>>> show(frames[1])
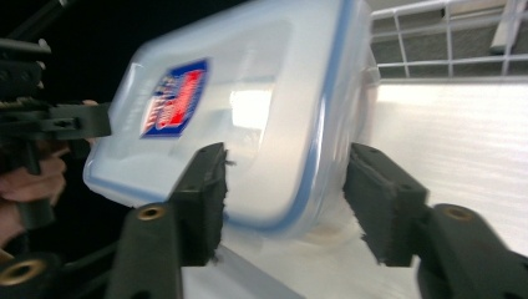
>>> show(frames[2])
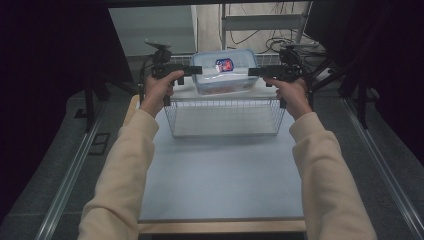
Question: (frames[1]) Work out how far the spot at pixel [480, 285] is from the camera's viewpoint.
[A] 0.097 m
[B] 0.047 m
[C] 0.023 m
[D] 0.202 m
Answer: [B] 0.047 m

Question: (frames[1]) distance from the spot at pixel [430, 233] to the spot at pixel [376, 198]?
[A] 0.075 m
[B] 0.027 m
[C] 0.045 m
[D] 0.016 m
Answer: [D] 0.016 m

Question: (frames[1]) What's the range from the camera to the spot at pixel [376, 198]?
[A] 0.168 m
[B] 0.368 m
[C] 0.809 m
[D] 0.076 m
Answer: [D] 0.076 m

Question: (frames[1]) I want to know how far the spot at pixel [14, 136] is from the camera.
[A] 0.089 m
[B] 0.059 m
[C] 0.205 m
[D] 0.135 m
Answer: [C] 0.205 m

